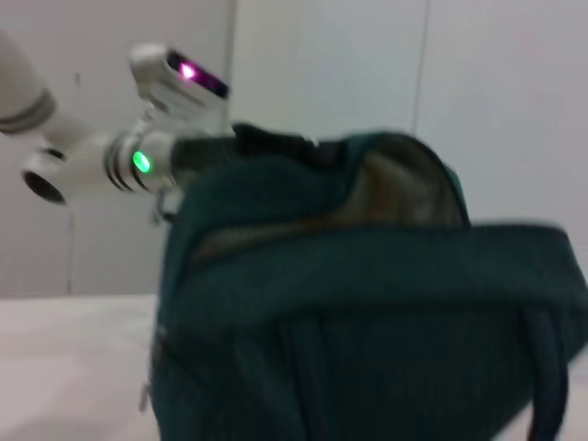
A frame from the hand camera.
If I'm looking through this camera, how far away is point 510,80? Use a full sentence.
Looking through the camera, point 510,80 is about 61.4 centimetres away.

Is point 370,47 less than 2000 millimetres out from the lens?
yep

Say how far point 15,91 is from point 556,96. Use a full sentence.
Measured point to point, point 15,91 and point 556,96 are 50.3 centimetres apart.

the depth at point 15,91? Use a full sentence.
Seen from the camera, point 15,91 lies at a depth of 46.1 centimetres.

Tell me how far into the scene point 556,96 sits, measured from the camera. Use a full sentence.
Relative to the camera, point 556,96 sits at a depth of 56.5 centimetres.

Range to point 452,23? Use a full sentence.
The z-distance from the camera to point 452,23 is 68.9 centimetres.

